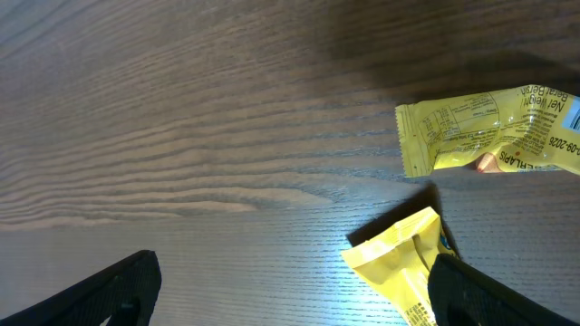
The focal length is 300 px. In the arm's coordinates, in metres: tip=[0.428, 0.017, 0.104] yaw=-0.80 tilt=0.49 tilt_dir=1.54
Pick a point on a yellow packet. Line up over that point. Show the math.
Yellow packet: at (512, 126)
Spot straight below the gripper: (348, 196)
Offset right in the picture ≈ 0.082 m
Offset up in the picture ≈ 0.047 m
Picture right, in the arm's axes = (cos(yaw), sin(yaw)) = (cos(-0.80), sin(-0.80)) = (0.697, -0.717)
Picture up, in the arm's axes = (-sin(yaw), cos(yaw)) = (0.717, 0.697)
Move = offset right × picture right + offset up × picture up = 0.082 × (0.697, -0.717) + 0.047 × (0.717, 0.697) = (0.091, -0.026) m
Goal = tip + move = (0.428, 0.017) + (0.091, -0.026) = (0.519, -0.009) m
Length of the move = √(0.091² + (-0.026)²) = 0.095 m
Lined up before moving (within 0.02 m)? 0.095 ≥ 0.02, so no
